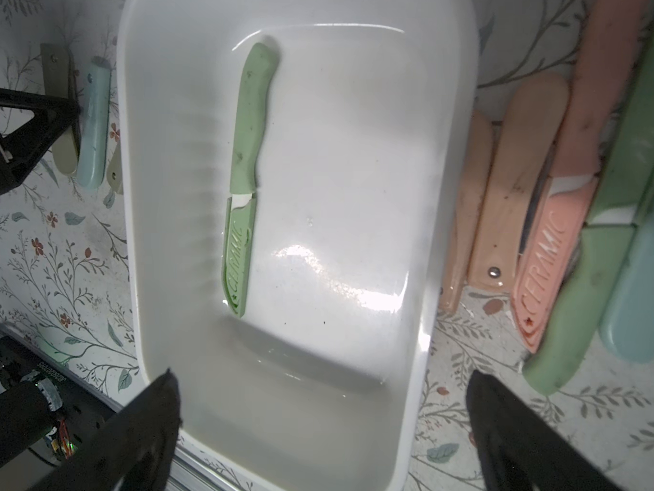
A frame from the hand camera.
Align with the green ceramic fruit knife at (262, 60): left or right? Left
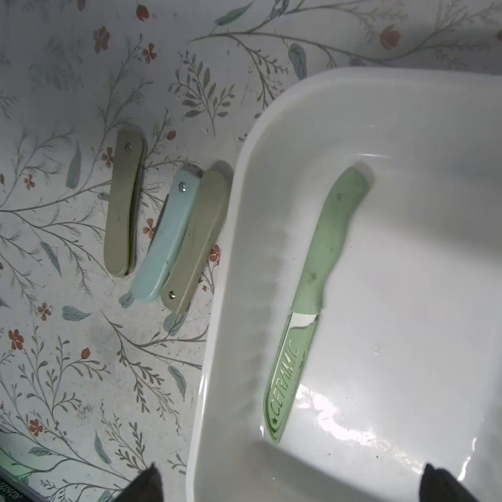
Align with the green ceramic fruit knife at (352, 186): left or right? Right
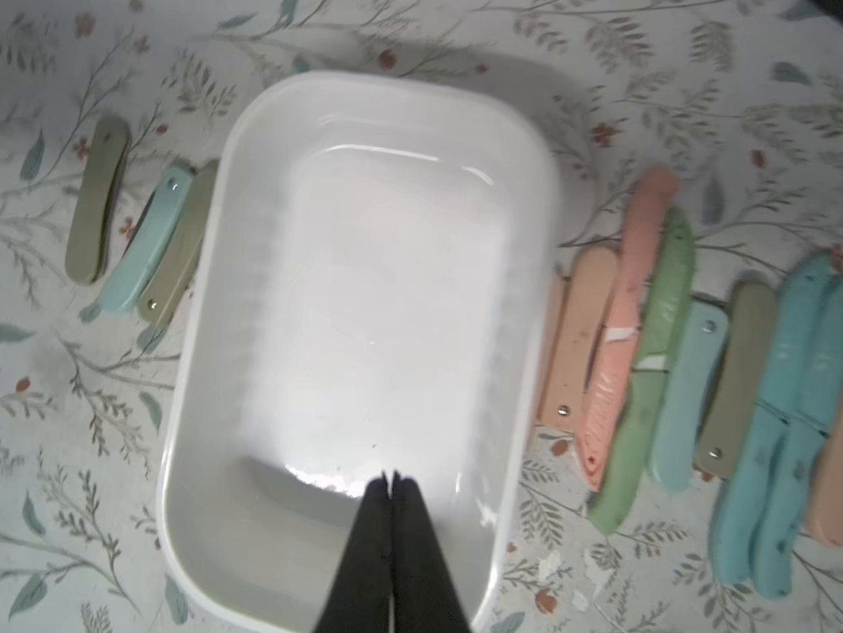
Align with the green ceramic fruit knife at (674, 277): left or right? Right
